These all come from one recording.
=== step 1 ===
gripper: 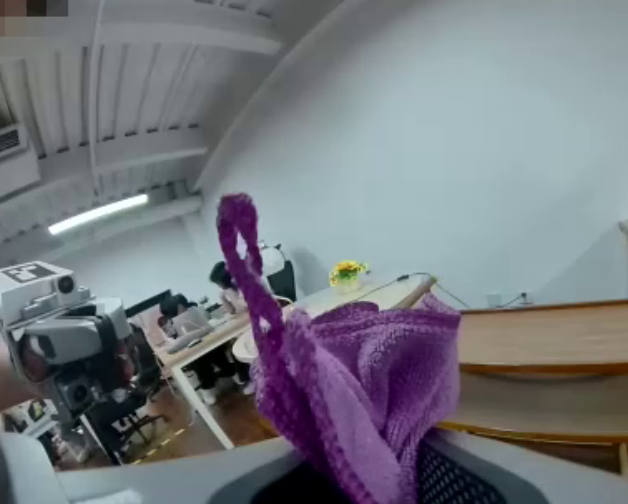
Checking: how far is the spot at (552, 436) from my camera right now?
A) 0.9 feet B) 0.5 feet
A
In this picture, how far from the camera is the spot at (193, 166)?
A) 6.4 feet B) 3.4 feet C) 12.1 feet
C
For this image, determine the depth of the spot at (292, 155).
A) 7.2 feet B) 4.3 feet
A
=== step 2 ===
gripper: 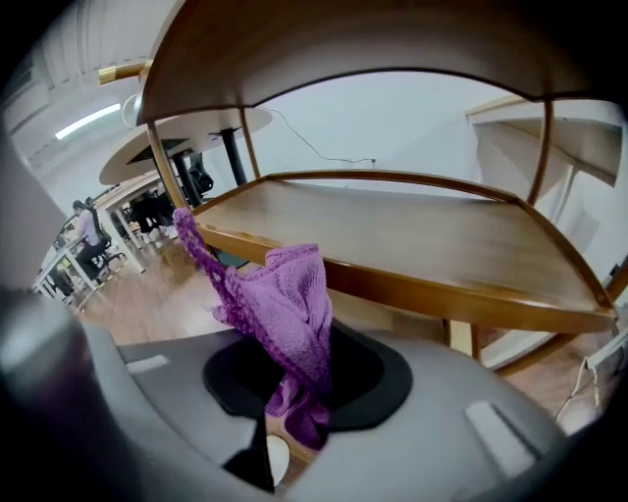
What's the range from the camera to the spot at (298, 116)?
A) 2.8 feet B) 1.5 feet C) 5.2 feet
A
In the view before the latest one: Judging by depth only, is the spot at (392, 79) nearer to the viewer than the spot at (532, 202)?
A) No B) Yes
A
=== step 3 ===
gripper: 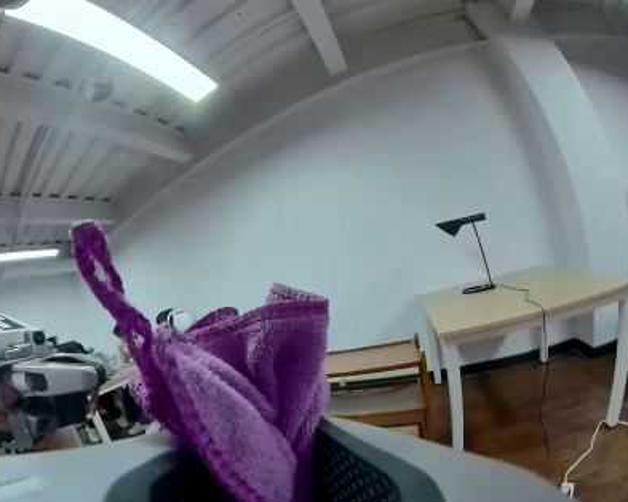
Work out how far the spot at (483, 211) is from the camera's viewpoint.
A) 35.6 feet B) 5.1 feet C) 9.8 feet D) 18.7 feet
B
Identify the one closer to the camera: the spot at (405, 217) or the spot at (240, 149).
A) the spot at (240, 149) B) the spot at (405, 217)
B
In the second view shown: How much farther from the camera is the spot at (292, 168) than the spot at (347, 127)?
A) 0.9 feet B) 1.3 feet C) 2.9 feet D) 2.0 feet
B
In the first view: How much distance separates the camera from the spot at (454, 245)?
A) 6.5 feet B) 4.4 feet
B
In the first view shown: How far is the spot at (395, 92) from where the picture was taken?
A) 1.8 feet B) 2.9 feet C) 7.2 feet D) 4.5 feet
D
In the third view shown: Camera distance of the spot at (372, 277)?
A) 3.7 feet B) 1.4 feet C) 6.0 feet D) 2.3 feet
C
